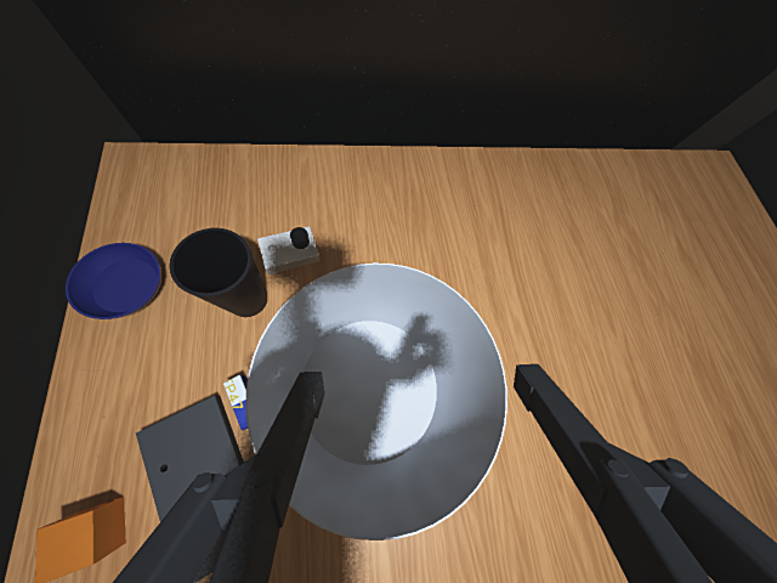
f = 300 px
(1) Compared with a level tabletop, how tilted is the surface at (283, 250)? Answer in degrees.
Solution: 0 deg
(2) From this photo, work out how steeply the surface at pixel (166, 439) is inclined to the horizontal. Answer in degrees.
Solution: 0 deg
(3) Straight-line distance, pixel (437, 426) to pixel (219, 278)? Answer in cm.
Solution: 28.6cm
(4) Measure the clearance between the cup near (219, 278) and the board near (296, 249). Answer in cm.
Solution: 1.3cm
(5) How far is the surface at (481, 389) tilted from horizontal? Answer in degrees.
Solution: 86 deg
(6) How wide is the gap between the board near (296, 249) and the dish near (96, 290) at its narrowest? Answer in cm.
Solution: 10.7cm
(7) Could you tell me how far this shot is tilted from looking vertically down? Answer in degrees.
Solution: 21 deg
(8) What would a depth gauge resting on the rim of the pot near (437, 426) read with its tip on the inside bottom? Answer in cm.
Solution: 12.4cm
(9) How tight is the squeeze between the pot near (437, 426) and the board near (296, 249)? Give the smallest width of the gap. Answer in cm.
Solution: 8.5cm
